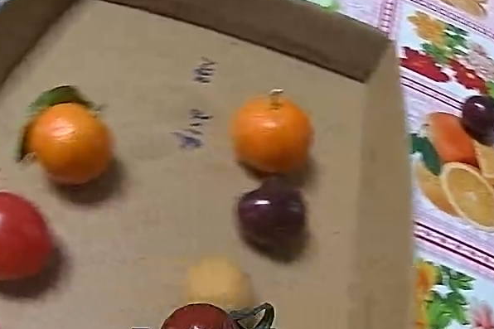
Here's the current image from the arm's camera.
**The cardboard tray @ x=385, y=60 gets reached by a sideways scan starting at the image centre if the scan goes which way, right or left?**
right

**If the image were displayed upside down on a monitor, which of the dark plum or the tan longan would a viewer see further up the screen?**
the tan longan

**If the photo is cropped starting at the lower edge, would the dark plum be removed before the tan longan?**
no

